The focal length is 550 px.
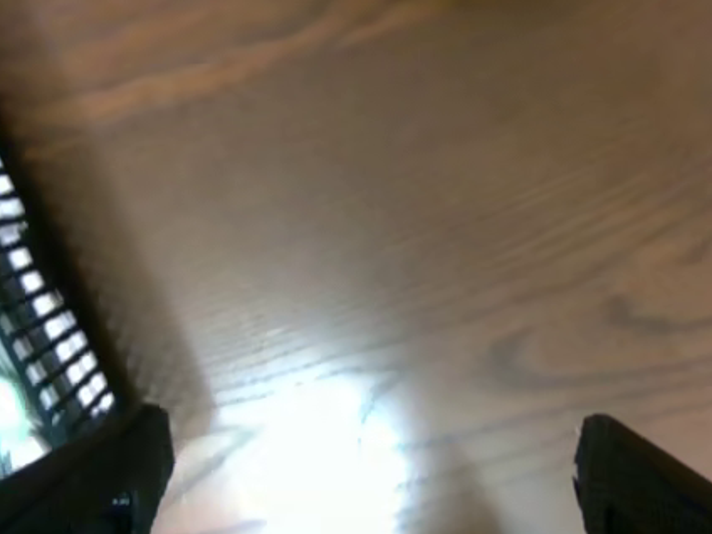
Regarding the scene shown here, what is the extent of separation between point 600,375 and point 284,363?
0.18 metres

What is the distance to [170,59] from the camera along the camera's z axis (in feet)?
0.91

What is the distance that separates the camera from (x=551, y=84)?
283 millimetres

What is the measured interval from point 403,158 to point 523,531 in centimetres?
23.8

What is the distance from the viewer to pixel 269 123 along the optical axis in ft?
0.94

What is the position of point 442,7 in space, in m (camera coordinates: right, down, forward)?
(0.045, -0.134, 0.275)

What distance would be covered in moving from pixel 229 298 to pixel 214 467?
103 mm

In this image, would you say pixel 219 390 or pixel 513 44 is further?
pixel 219 390

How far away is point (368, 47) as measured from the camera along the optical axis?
0.28 metres

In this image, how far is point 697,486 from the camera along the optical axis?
68 mm

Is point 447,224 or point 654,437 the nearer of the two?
point 447,224

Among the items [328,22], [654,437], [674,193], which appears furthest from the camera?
[654,437]

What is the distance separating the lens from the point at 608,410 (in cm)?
32.1

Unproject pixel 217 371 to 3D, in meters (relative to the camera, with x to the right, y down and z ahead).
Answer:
(-0.078, 0.059, 0.311)

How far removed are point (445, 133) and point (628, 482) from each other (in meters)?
0.23

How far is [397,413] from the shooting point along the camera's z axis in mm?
319

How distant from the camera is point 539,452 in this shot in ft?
1.07

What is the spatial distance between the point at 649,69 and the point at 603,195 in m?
0.07

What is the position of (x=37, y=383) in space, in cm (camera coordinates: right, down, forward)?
(-13.9, 5.1, 24.1)

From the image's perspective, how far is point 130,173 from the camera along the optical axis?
28.9 centimetres

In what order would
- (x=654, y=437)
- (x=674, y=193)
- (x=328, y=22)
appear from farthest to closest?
(x=654, y=437) > (x=674, y=193) > (x=328, y=22)

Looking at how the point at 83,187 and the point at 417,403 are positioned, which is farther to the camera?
the point at 417,403

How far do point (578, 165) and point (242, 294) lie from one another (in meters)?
0.20
